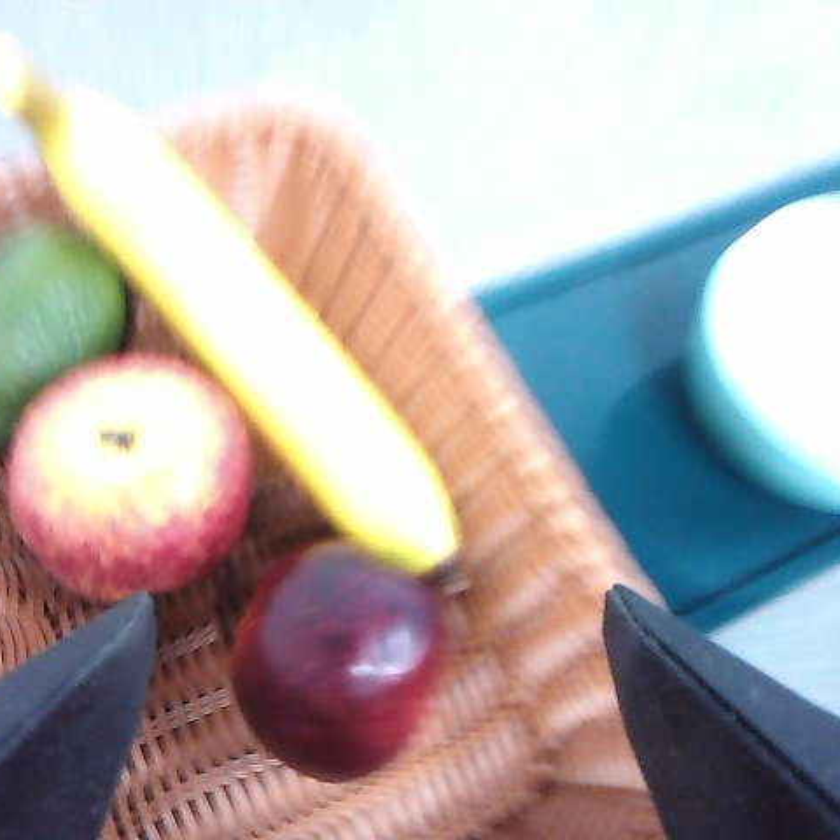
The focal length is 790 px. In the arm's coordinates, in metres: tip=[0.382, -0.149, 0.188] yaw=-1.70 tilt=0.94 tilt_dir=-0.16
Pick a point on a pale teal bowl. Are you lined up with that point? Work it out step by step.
Pale teal bowl: pixel (811, 336)
Going straight down, the gripper lands at: (369, 747)
Offset right in the image: about 0.194 m
Offset up in the image: about 0.181 m
Image right, in the arm's axes = (cos(yaw), sin(yaw)) = (cos(-1.70), sin(-1.70)) = (-0.129, -0.992)
Image up, in the arm's axes = (-sin(yaw), cos(yaw)) = (0.992, -0.129)
Move = offset right * image right + offset up * image up = 0.194 * (-0.129, -0.992) + 0.181 * (0.992, -0.129) = (0.155, -0.216) m
New position = tip + move = (0.382, -0.149) + (0.155, -0.216) = (0.537, -0.365) m
Length of the move = sqrt(0.155^2 + (-0.216)^2) = 0.266 m
Lined up (within 0.02 m)? 0.266 >= 0.02, so no
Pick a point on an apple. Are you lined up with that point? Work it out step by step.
Apple: pixel (130, 464)
Going straight down, the gripper lands at: (369, 747)
Offset right in the image: about -0.067 m
Offset up in the image: about 0.067 m
Image right, in the arm's axes = (cos(yaw), sin(yaw)) = (cos(-1.70), sin(-1.70)) = (-0.129, -0.992)
Image up, in the arm's axes = (-sin(yaw), cos(yaw)) = (0.992, -0.129)
Move = offset right * image right + offset up * image up = -0.067 * (-0.129, -0.992) + 0.067 * (0.992, -0.129) = (0.075, 0.058) m
New position = tip + move = (0.382, -0.149) + (0.075, 0.058) = (0.457, -0.091) m
Length of the move = sqrt(0.075^2 + 0.058^2) = 0.095 m
Lined up (within 0.02 m)? 0.095 >= 0.02, so no
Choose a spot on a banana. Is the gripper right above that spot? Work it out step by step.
Banana: pixel (133, 193)
Going straight down, the gripper lands at: (369, 747)
Offset right in the image: about -0.077 m
Offset up in the image: about 0.156 m
Image right, in the arm's axes = (cos(yaw), sin(yaw)) = (cos(-1.70), sin(-1.70)) = (-0.129, -0.992)
Image up, in the arm's axes = (-sin(yaw), cos(yaw)) = (0.992, -0.129)
Move = offset right * image right + offset up * image up = -0.077 * (-0.129, -0.992) + 0.156 * (0.992, -0.129) = (0.165, 0.056) m
New position = tip + move = (0.382, -0.149) + (0.165, 0.056) = (0.547, -0.093) m
Length of the move = sqrt(0.165^2 + 0.056^2) = 0.174 m
Lined up (within 0.02 m)? 0.174 >= 0.02, so no
